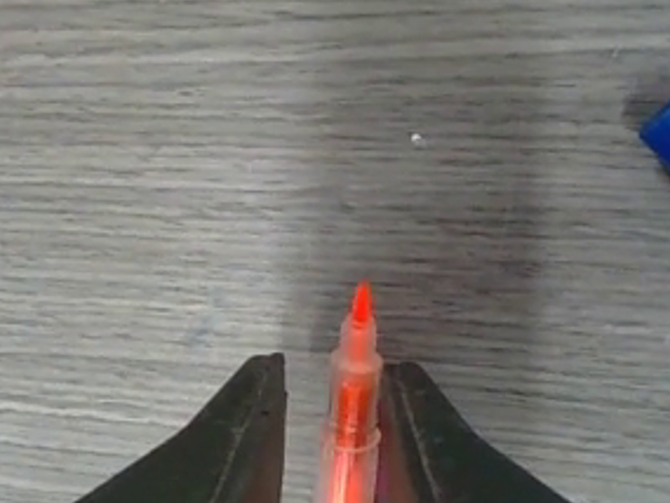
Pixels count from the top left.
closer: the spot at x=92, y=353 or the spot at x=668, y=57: the spot at x=668, y=57
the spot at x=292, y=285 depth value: 159 mm
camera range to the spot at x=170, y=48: 155 mm
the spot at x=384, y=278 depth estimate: 154 mm
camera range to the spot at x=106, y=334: 172 mm
